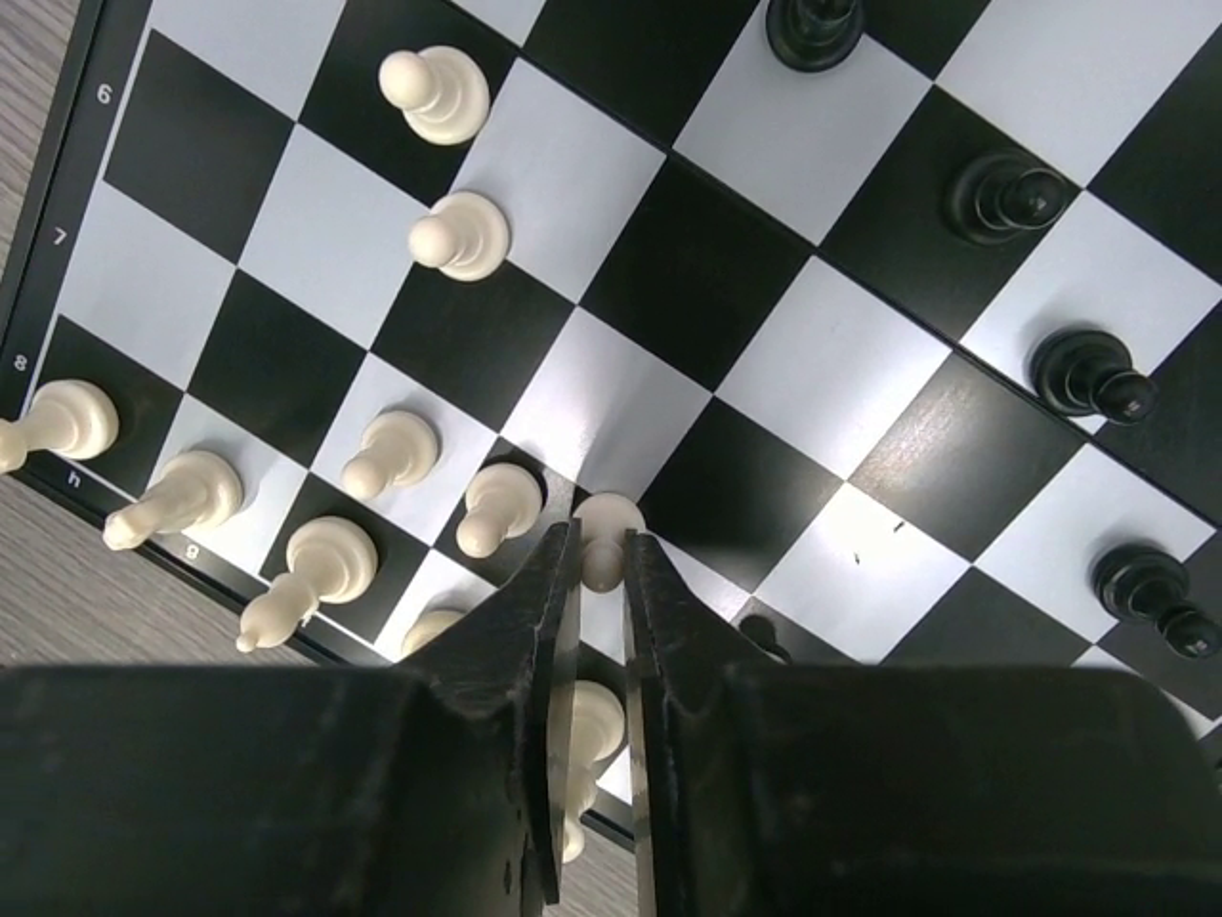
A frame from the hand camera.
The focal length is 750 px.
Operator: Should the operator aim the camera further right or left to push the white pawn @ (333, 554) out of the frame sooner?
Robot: right
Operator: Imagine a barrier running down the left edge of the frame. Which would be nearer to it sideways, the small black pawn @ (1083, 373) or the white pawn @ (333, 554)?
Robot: the white pawn
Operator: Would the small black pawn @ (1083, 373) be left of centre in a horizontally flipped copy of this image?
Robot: yes
